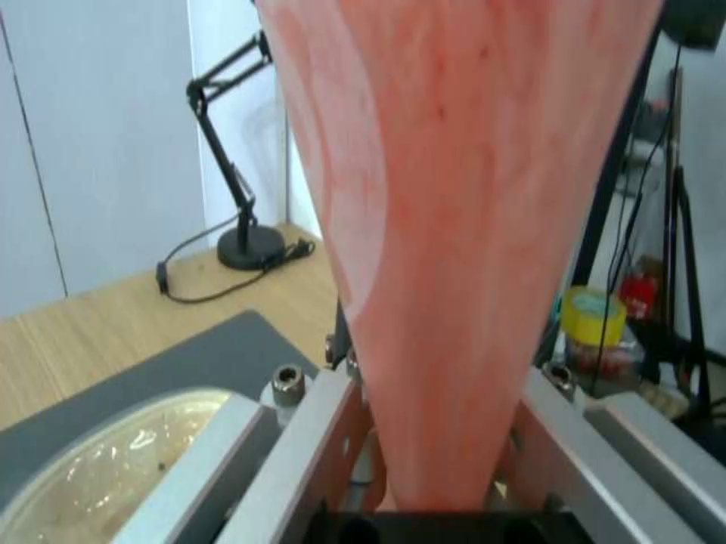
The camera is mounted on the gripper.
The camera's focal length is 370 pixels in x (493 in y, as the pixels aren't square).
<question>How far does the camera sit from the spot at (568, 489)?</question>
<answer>6.7 centimeters</answer>
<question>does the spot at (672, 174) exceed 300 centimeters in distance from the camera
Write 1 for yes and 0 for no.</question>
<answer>0</answer>
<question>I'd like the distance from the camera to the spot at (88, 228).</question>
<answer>97.3 centimeters</answer>
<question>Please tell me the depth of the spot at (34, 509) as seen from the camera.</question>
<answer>29.4 centimeters</answer>
